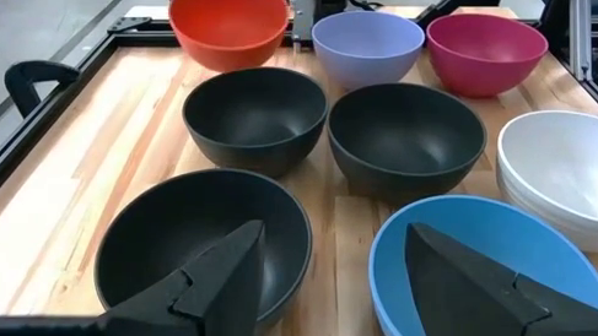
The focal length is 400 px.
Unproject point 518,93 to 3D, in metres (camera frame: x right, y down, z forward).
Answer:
(0.314, -0.106, 0.560)

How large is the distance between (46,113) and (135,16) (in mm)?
332

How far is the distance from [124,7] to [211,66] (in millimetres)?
3328

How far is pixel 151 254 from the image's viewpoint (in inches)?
12.62

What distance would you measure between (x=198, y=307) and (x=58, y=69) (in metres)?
0.616

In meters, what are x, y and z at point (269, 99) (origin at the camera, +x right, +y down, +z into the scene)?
(-0.036, -0.083, 0.486)

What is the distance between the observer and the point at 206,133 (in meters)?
0.439

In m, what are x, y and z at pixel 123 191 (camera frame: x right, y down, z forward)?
(-0.188, 0.026, 0.429)

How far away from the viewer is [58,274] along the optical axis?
1.155 ft

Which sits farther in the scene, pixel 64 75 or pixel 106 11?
pixel 106 11

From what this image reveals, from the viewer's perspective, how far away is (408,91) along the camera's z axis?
43.7 centimetres

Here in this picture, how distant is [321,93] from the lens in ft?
1.432

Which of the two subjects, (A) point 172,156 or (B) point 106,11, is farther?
(B) point 106,11

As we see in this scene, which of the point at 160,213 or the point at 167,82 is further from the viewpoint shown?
the point at 167,82

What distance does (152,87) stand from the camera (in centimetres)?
59.3

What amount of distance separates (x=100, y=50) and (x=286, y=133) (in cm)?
39.4

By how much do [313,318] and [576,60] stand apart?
57.4 centimetres

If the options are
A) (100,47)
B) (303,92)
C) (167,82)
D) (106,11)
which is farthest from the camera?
(106,11)

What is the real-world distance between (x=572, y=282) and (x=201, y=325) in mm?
300

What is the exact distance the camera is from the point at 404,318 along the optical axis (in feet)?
0.957

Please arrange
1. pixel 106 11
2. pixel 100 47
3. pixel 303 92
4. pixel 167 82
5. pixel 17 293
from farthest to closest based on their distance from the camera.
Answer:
1. pixel 106 11
2. pixel 100 47
3. pixel 167 82
4. pixel 303 92
5. pixel 17 293

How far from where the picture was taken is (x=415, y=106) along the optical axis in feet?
1.442

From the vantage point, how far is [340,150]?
0.358 metres
